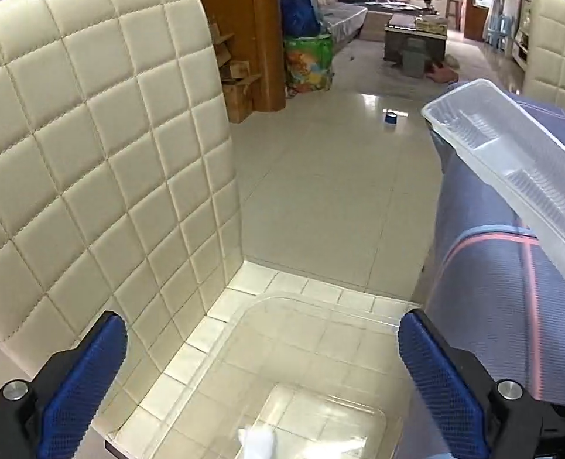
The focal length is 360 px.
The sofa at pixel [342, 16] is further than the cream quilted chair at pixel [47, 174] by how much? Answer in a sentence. Along the optical axis, the sofa at pixel [342, 16] is offset behind the cream quilted chair at pixel [47, 174] by 124.0 inches.
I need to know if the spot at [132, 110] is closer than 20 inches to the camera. yep
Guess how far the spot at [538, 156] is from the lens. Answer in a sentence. The estimated depth of the spot at [538, 156] from the camera is 6.3 inches.
